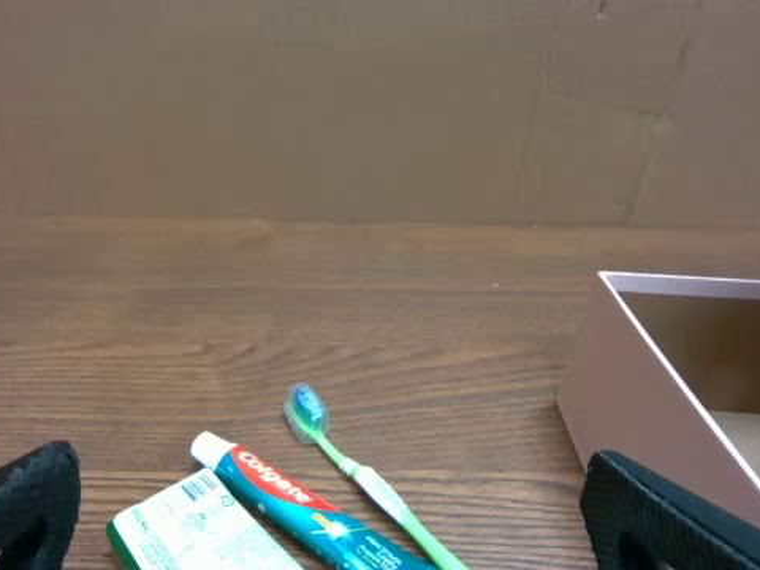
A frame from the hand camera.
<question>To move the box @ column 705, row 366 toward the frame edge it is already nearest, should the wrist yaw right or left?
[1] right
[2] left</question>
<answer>2</answer>
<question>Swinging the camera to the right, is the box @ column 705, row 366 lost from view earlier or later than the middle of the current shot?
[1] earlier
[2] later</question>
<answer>2</answer>
